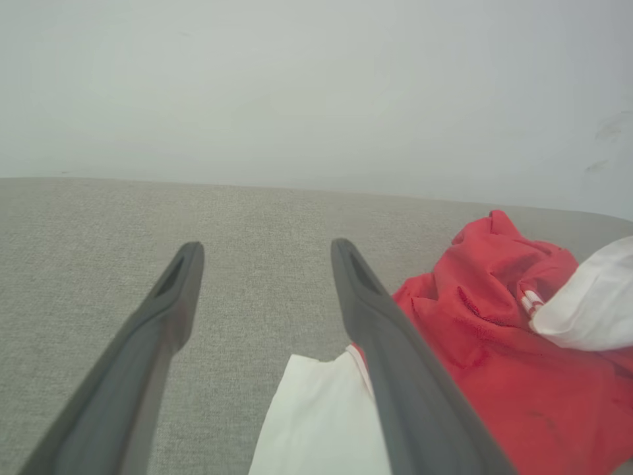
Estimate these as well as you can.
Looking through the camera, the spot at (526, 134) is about 66.3 centimeters away.
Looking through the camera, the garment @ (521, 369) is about 21.8 centimeters away.
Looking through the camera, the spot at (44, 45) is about 44.0 centimeters away.
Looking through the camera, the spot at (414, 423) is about 6.0 centimeters away.
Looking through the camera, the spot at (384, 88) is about 56.8 centimeters away.
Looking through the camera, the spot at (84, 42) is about 44.9 centimeters away.
